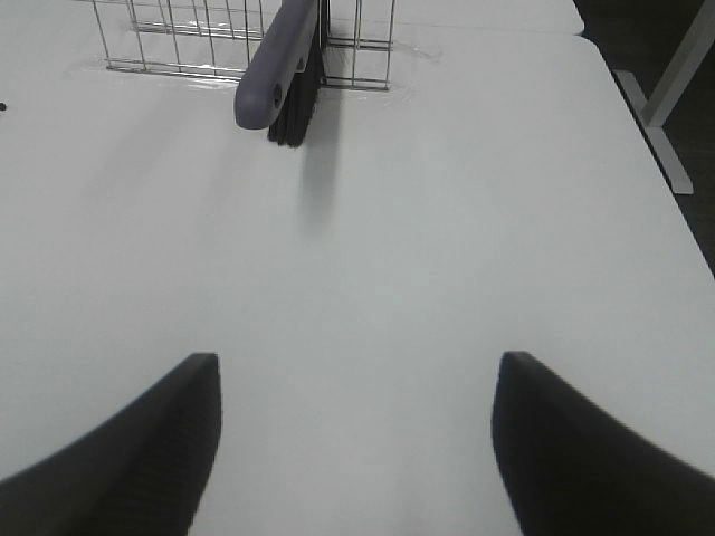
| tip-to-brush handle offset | 4.6 cm to the left / 5.9 cm up / 31.4 cm forward. |
